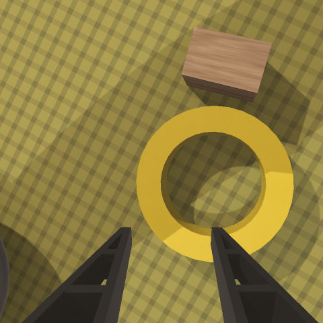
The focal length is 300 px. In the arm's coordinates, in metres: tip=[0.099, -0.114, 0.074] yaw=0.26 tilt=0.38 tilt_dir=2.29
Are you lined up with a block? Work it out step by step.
Block: pixel (225, 63)
Where the gripper would land: (193, 202)
Offset right in the image ≈ 0.024 m
Offset up in the image ≈ 0.101 m
Image right, in the arm's axes = (cos(yaw), sin(yaw)) = (cos(0.26), sin(0.26)) = (0.966, 0.257)
Image up, in the arm's axes = (-sin(yaw), cos(yaw)) = (-0.257, 0.966)
Move = offset right × image right + offset up × image up = 0.024 × (0.966, 0.257) + 0.101 × (-0.257, 0.966) = (-0.003, 0.104) m
Target = tip + move = (0.099, -0.114) + (-0.003, 0.104) = (0.096, -0.010) m
Distance to move = √((-0.003)² + 0.104²) = 0.104 m
Lined up (within 0.02 m)? 0.104 ≥ 0.02, so no
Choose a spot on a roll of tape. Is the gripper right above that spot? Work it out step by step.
Roll of tape: pixel (270, 172)
Where the gripper would land: (193, 202)
Offset right in the image ≈ 0.057 m
Offset up in the image ≈ 0.027 m
Image right, in the arm's axes = (cos(yaw), sin(yaw)) = (cos(0.26), sin(0.26)) = (0.966, 0.257)
Image up, in the arm's axes = (-sin(yaw), cos(yaw)) = (-0.257, 0.966)
Move = offset right × image right + offset up × image up = 0.057 × (0.966, 0.257) + 0.027 × (-0.257, 0.966) = (0.048, 0.041) m
Target = tip + move = (0.099, -0.114) + (0.048, 0.041) = (0.147, -0.073) m
Distance to move = √(0.048² + 0.041²) = 0.063 m
Lined up (within 0.02 m)? 0.063 ≥ 0.02, so no
